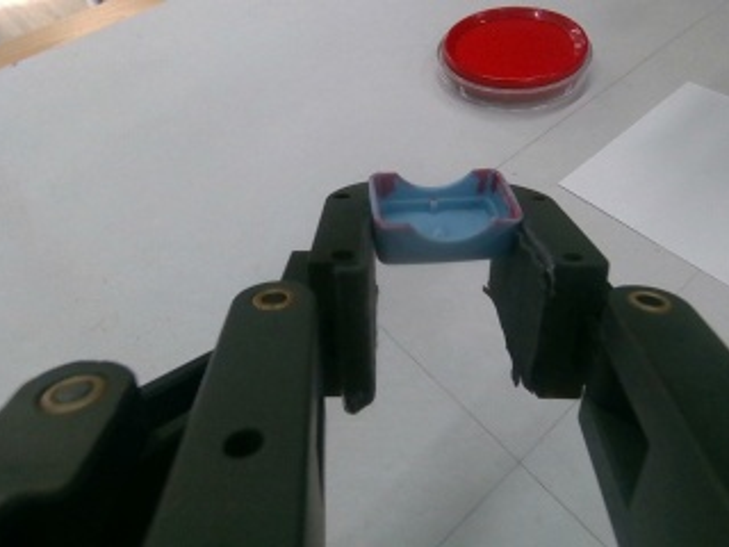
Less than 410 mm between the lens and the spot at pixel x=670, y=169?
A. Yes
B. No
A.

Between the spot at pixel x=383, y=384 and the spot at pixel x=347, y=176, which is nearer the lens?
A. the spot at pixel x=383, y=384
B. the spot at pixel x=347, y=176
A.

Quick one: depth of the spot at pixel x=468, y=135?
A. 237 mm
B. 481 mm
A.

